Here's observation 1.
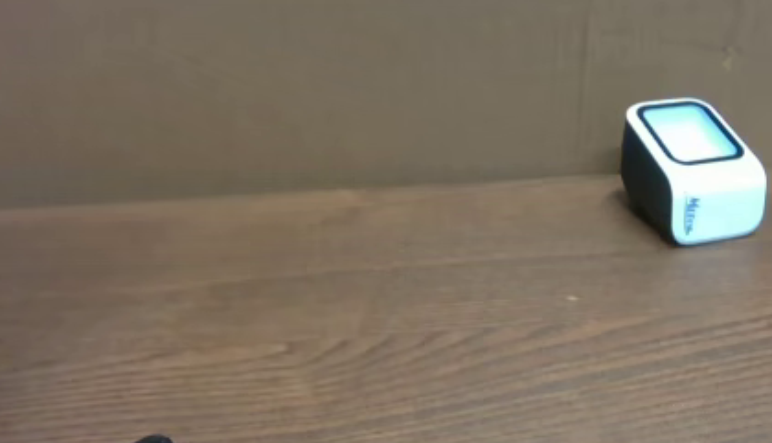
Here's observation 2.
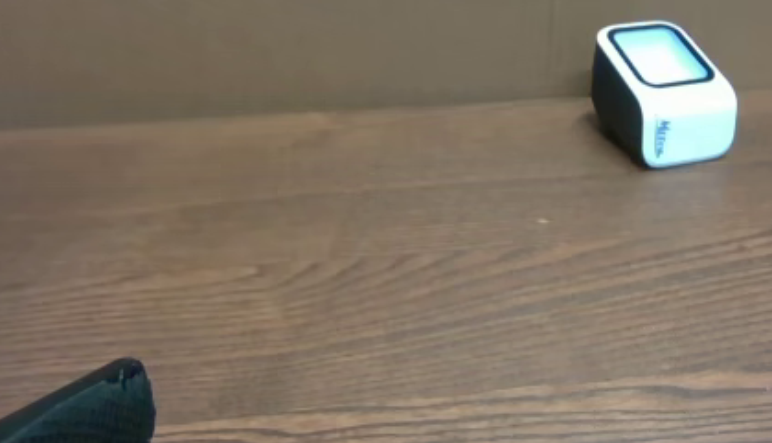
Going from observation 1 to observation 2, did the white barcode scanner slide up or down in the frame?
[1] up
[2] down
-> [1]
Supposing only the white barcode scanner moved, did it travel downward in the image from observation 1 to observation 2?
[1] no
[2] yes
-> [1]
